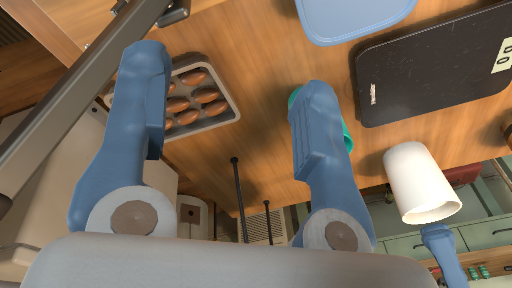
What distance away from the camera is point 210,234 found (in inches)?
103.74

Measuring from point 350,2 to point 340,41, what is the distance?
1.59 inches

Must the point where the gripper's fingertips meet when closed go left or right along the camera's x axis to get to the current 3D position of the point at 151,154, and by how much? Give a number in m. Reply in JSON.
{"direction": "left", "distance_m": 0.024}

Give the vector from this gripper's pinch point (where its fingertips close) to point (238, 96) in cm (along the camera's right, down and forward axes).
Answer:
(-1.8, -4.7, 32.0)

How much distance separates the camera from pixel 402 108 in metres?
0.467

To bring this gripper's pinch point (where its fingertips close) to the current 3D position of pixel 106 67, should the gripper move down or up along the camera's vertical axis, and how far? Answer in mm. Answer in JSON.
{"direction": "up", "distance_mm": 31}

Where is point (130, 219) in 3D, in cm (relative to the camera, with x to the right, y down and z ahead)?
(-2.6, 1.6, 6.2)

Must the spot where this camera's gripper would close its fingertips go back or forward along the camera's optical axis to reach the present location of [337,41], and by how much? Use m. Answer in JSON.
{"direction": "forward", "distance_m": 0.188}

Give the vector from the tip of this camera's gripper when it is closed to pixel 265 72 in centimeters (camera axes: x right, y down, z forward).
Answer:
(2.2, -7.5, 28.9)

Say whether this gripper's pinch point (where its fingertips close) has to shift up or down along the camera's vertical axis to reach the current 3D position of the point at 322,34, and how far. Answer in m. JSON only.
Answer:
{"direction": "up", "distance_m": 0.089}

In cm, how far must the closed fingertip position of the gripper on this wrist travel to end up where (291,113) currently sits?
2.6

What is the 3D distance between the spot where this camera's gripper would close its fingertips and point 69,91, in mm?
134

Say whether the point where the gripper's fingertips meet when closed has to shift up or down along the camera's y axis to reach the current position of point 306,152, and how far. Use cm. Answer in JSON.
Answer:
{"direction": "down", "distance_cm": 2.6}

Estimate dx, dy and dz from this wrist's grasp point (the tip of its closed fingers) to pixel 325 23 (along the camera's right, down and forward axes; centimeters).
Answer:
(7.7, -9.6, 17.3)

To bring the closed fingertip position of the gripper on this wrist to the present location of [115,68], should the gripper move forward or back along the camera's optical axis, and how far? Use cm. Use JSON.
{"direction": "forward", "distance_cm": 9.7}

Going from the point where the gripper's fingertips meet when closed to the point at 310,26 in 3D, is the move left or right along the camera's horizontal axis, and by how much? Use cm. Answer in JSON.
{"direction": "right", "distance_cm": 6.3}

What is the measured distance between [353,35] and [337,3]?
4.1 cm

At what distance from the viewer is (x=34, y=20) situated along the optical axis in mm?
325

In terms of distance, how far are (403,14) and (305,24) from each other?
0.318 feet

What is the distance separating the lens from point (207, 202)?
100.88 inches
